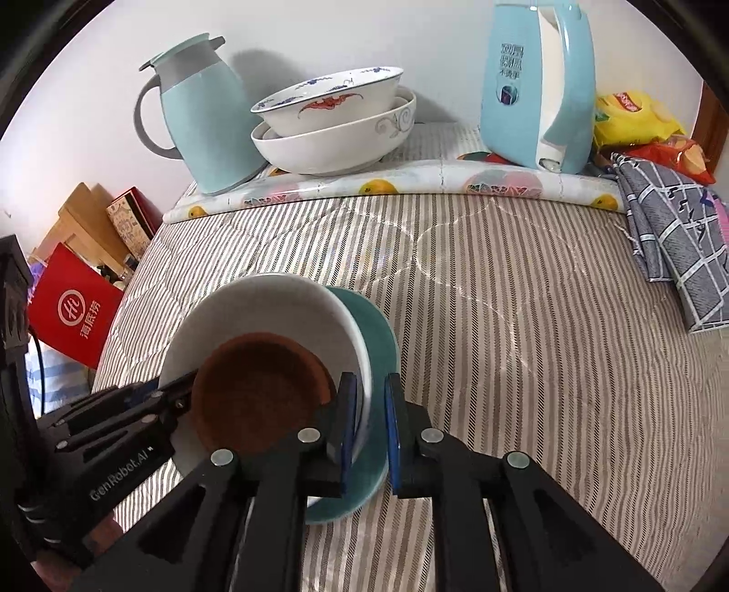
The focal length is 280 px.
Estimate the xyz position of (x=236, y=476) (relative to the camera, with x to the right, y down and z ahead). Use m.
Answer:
(-0.037, 0.046, 0.061)

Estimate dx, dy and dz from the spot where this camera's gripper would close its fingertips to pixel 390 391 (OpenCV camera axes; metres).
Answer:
(0.007, -0.005, -0.024)

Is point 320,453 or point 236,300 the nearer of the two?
point 320,453

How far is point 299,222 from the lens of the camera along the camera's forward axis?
0.896ft

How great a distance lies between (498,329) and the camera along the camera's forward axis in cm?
18.4

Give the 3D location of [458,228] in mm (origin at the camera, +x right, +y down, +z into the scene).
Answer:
(78, -73, 233)

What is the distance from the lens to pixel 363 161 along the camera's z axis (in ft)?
0.842

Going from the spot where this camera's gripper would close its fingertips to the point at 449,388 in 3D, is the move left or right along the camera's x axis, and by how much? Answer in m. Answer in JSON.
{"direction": "right", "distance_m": 0.050}

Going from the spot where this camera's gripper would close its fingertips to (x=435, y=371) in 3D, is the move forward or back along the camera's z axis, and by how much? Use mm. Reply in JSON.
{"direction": "forward", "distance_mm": 49}

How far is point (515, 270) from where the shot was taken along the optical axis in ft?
0.670

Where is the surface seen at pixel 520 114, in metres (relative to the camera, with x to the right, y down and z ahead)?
(0.153, -0.200, 0.204)

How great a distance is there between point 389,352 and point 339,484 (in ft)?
0.287

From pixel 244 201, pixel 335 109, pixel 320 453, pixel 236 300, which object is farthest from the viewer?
pixel 244 201

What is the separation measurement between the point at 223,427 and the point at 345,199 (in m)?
0.241

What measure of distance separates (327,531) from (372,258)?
21.0 cm

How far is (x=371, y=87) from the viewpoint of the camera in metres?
0.200

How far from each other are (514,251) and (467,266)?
48mm

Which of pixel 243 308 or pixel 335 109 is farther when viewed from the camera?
pixel 335 109

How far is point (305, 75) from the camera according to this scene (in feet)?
0.981

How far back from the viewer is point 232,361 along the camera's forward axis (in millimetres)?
132

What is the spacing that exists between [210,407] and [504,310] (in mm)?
200

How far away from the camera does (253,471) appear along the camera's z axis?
67 millimetres

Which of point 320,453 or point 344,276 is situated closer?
point 320,453

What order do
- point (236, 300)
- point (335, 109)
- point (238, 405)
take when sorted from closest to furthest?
point (238, 405) < point (236, 300) < point (335, 109)

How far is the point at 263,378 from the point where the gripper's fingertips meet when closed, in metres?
0.058

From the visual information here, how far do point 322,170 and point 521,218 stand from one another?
0.202 meters

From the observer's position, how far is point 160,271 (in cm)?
29.3
